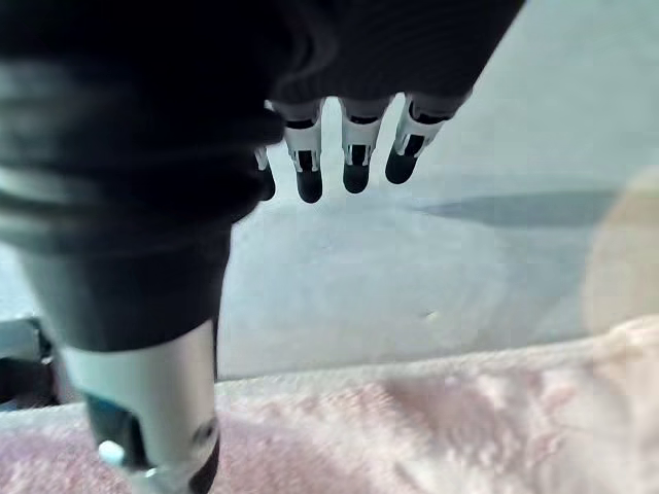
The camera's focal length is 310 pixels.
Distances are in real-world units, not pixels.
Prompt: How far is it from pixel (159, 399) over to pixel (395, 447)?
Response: about 17.1 cm

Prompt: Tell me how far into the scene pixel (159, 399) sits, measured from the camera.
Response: about 6.3 cm

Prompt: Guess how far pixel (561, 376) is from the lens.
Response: about 18.8 cm

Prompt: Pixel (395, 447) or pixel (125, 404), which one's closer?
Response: pixel (125, 404)

